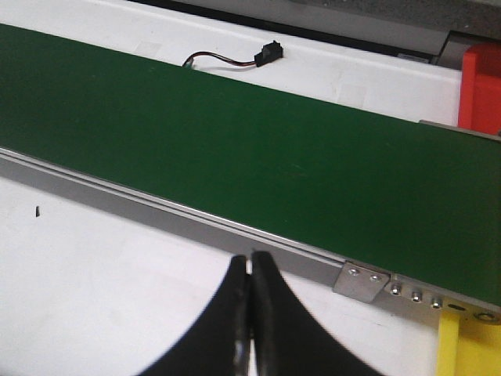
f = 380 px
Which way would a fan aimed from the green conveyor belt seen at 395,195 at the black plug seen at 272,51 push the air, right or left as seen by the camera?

Left

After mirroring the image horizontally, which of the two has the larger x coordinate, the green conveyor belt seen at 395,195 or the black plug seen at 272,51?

The black plug

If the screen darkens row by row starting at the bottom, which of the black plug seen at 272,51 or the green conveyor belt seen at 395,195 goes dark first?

The green conveyor belt

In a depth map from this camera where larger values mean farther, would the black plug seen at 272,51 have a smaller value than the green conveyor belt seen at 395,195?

No

